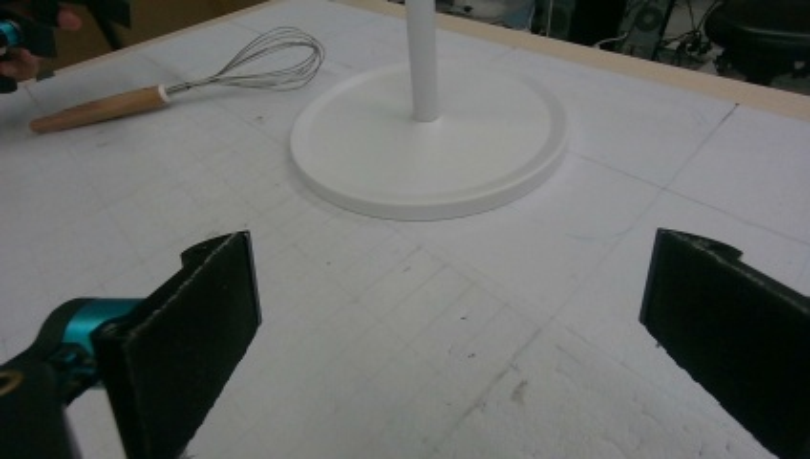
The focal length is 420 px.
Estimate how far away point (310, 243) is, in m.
0.244
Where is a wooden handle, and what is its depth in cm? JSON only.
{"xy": [144, 100], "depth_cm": 38.0}
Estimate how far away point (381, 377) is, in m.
0.181
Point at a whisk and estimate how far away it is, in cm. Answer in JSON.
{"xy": [291, 77], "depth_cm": 42.1}
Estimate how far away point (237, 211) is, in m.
0.273
